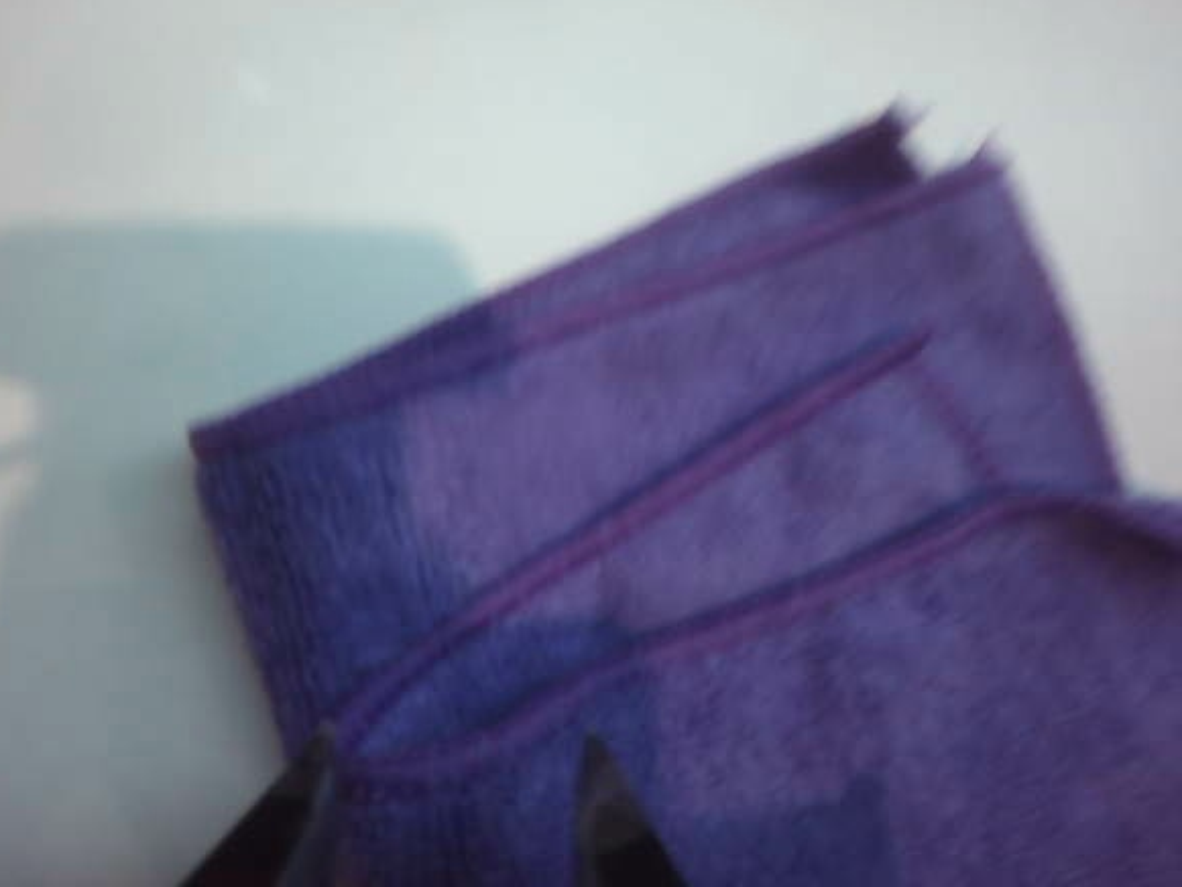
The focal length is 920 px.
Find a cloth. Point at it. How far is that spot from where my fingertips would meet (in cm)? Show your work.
Where the fingertips would meet: pixel (457, 771), depth ≈ 9.5 cm
Cloth: pixel (735, 521), depth ≈ 15.6 cm
Forward = object depth − fingertip depth = 15.6 − 9.5 = 6.1 cm
Right of the fingertips ≈ 4.1 cm
Down from the fingertips ≈ -1.8 cm
Straight-line distance = √(forward² + right² + down²) = √(6.1² + 4.1² + (-1.8)²) = 7.6 cm
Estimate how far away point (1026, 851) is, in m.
0.155
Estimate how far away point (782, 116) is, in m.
0.165
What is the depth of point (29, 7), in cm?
14.5
